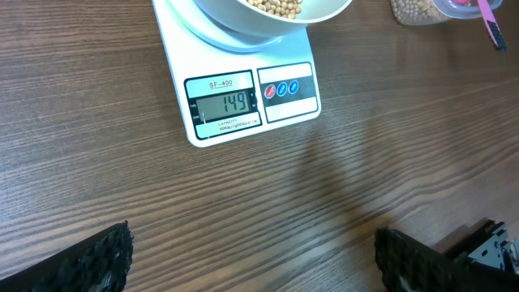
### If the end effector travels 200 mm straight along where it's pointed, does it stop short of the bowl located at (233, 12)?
nope

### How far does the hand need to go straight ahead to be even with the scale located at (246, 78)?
roughly 186 mm

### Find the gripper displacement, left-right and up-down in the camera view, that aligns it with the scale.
left 14 mm, then up 20 mm

